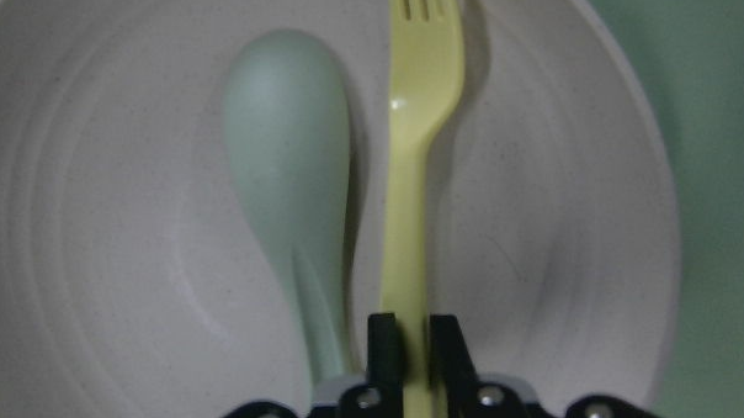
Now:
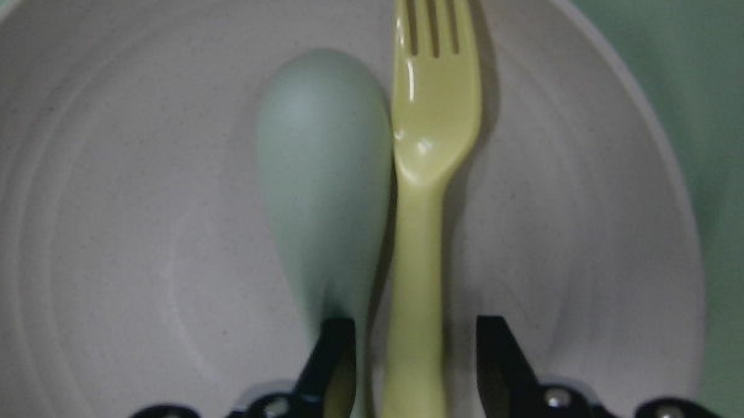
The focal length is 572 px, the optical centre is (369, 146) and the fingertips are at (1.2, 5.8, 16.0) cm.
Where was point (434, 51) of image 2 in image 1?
[424, 15]
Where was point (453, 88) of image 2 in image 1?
[439, 50]
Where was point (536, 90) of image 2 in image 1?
[523, 54]
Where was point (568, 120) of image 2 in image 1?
[554, 82]
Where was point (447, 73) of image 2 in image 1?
[434, 36]
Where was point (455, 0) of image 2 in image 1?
out of view
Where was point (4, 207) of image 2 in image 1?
[15, 175]
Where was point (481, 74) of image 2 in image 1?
[463, 37]
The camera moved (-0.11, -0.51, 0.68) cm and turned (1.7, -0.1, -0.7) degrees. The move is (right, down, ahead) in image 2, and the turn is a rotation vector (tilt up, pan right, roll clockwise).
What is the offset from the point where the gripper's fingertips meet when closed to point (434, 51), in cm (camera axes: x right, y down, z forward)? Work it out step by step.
Same point in image 1: (424, 15)
Lens distortion: small, but the shift is too small to rely on once the turn is undone
Estimated depth ≈ 14.7 cm
Right of the camera = (x - centre x) · depth / focal length = (434 - 369) · 14.7 / 572 = 1.7 cm
Down from the camera = (y - centre y) · depth / focal length = (51 - 146) · 14.7 / 572 = -2.4 cm
Offset = (right, down, depth) - fingertips = (1.7, -2.4, 14.7) - (1.2, 5.8, 16.0) = (0.5, -8.2, -1.3) cm
If I closed now, would that point be between the fingertips? no
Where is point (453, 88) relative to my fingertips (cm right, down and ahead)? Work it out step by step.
Same point in image 1: (439, 50)
Lens distortion: small, but the shift is too small to rely on once the turn is undone
Estimated depth ≈ 14.6 cm
Right of the camera = (x - centre x) · depth / focal length = (453 - 369) · 14.6 / 572 = 2.1 cm
Down from the camera = (y - centre y) · depth / focal length = (88 - 146) · 14.6 / 572 = -1.5 cm
Offset = (right, down, depth) - fingertips = (2.1, -1.5, 14.6) - (1.2, 5.8, 16.0) = (0.9, -7.3, -1.4) cm
If I closed now, would that point be between the fingertips? no
